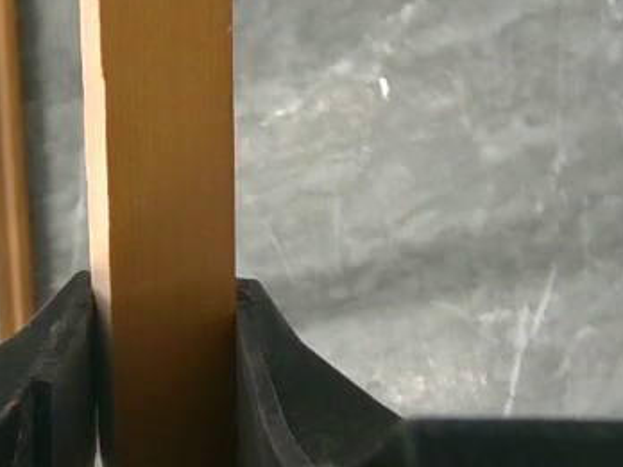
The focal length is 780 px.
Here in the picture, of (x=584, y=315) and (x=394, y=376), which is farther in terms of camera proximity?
(x=394, y=376)

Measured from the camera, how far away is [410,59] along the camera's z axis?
330mm

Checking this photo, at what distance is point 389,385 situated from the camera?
0.365 metres

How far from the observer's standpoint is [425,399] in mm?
360

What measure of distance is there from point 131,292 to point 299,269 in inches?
10.07

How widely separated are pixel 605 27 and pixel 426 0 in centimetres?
6.8

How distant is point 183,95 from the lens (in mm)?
111

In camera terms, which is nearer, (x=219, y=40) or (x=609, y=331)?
(x=219, y=40)

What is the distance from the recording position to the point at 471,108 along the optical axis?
326 millimetres

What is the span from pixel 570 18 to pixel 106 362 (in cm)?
25.1

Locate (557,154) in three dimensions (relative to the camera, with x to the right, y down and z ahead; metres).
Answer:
(0.095, -0.031, 0.319)

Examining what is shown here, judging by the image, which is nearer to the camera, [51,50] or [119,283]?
[119,283]

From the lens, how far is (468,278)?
0.341 m

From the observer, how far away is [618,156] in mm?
311

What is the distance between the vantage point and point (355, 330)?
0.365m

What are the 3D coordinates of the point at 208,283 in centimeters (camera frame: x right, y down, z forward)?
(-1.6, 0.8, 11.8)

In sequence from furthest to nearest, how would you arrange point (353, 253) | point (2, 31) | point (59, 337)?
1. point (2, 31)
2. point (353, 253)
3. point (59, 337)

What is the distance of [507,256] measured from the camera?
1.095 ft

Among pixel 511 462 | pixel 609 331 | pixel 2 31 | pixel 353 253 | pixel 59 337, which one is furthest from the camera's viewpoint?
pixel 2 31

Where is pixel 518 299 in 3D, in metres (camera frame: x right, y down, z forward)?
(0.083, 0.027, 0.336)
